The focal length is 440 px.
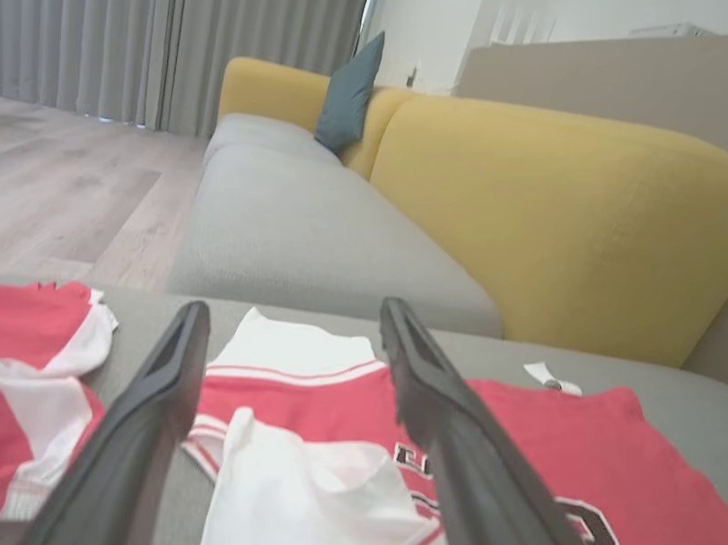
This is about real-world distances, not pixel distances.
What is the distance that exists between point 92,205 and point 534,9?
1.897m

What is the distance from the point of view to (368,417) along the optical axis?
0.340 meters

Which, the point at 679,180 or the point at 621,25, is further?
the point at 621,25

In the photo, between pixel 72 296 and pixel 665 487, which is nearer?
pixel 72 296

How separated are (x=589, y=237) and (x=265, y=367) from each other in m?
0.578

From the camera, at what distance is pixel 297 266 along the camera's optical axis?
0.676m

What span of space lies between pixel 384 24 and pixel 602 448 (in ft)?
10.214

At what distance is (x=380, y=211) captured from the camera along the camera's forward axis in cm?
109.8

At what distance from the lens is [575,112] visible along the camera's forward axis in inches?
49.34

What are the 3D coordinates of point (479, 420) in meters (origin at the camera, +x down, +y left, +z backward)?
(0.024, -0.019, -0.075)

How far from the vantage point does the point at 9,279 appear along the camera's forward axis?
1.345 feet

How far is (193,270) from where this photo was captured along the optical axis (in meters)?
0.634

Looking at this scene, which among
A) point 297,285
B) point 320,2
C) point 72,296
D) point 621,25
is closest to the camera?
point 72,296

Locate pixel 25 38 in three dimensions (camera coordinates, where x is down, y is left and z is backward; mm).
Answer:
(-1759, 2488, -2838)

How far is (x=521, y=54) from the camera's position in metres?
1.527

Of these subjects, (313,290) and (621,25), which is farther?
(621,25)

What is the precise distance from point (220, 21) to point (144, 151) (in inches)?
53.44

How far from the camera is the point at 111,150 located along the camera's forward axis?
2357 millimetres

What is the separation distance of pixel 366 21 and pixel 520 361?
353.5 centimetres

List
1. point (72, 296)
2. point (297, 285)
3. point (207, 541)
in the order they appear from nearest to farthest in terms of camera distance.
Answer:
point (207, 541)
point (72, 296)
point (297, 285)

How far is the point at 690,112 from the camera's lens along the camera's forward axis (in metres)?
0.959

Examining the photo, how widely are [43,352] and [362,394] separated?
241 millimetres

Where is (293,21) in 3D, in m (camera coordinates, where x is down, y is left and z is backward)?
(-1.940, 0.543, -3.325)
